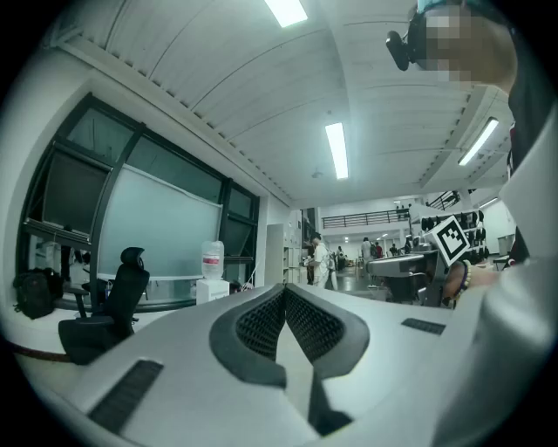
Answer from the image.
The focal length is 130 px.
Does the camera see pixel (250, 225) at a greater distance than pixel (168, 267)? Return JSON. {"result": true}
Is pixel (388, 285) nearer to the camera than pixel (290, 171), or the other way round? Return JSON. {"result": "pixel (388, 285)"}
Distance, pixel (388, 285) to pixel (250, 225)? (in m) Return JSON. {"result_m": 2.80}
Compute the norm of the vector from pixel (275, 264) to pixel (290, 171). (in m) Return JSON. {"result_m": 1.94}
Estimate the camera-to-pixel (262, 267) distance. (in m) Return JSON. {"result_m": 2.61}
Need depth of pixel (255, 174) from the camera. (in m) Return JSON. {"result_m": 2.56}
